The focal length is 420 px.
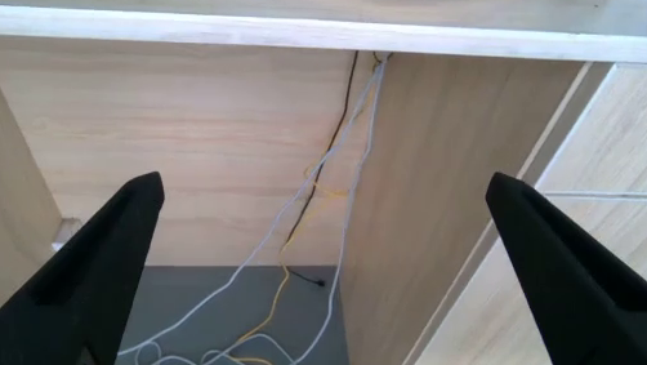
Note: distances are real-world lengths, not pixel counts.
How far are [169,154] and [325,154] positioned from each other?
349 millimetres

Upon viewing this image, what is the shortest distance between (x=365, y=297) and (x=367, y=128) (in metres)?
0.364

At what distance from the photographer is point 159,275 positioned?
1.157 m

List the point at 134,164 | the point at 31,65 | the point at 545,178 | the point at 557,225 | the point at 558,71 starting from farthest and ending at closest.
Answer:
1. the point at 134,164
2. the point at 31,65
3. the point at 545,178
4. the point at 558,71
5. the point at 557,225

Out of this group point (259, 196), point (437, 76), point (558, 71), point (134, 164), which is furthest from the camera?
point (259, 196)

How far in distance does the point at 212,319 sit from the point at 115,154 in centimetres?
49.1

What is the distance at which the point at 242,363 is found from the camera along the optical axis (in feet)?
3.365

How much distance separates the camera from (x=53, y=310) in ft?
0.246

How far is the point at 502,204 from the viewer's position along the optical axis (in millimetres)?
126

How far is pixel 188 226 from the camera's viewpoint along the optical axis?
109.3cm

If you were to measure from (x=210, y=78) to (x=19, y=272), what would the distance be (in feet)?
1.902

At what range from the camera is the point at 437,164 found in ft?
1.925

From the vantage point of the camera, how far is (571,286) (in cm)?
9.4

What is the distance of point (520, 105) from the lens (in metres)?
0.411

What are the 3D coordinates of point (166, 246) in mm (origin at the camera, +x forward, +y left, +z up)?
(1146, 438, -182)

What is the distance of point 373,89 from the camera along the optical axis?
82.2 cm

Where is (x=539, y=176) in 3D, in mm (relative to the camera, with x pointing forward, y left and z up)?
(399, -197, 5)

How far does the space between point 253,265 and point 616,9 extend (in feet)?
3.431

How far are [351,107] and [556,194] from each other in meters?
0.494

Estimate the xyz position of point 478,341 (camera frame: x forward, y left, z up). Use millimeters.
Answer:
(620, -226, -233)

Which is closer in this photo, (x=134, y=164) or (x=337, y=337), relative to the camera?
(x=134, y=164)

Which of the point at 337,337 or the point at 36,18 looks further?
the point at 337,337

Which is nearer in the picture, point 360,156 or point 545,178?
point 545,178
